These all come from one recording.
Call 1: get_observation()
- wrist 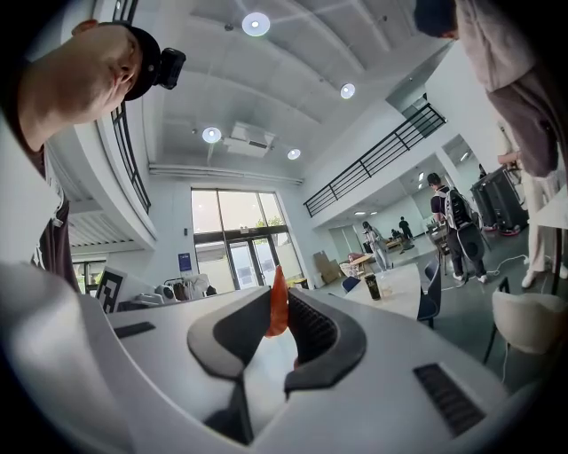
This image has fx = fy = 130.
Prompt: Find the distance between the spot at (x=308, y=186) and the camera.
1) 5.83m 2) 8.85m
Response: 1

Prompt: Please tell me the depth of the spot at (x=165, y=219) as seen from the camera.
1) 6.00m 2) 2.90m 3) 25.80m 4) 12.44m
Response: 2

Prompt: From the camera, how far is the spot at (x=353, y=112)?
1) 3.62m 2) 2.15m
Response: 1

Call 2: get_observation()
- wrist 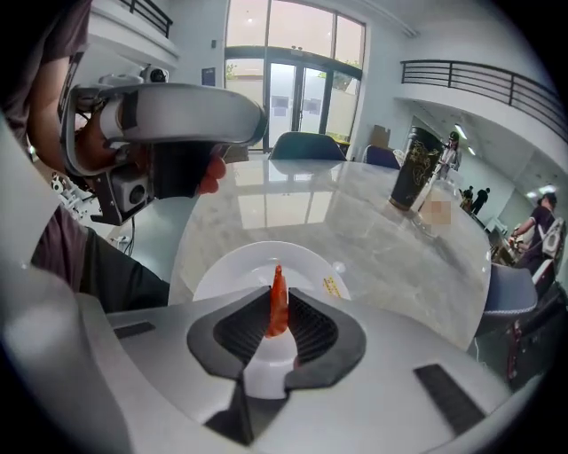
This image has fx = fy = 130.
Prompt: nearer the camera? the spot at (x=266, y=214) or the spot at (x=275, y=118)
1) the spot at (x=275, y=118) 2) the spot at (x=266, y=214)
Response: 2

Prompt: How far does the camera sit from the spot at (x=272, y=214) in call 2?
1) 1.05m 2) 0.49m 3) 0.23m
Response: 3

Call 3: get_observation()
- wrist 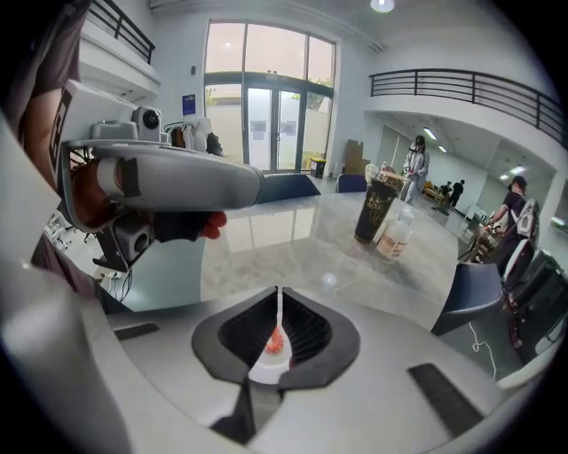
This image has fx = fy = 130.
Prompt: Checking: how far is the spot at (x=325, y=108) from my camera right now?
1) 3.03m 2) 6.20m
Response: 1

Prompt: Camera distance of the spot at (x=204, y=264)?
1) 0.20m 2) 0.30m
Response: 2

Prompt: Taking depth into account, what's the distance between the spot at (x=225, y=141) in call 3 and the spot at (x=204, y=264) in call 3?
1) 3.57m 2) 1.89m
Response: 1

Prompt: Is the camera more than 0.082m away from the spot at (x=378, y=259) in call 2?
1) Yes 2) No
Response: 1

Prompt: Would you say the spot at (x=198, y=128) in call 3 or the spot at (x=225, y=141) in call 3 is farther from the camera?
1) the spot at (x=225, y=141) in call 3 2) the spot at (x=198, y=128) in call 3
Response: 1

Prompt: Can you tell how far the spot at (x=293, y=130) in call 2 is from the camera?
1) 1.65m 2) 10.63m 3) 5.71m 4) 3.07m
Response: 4

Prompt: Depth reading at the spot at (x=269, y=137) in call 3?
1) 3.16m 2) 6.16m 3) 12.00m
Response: 1

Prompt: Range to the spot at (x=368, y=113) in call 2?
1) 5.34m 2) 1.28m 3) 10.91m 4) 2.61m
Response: 4

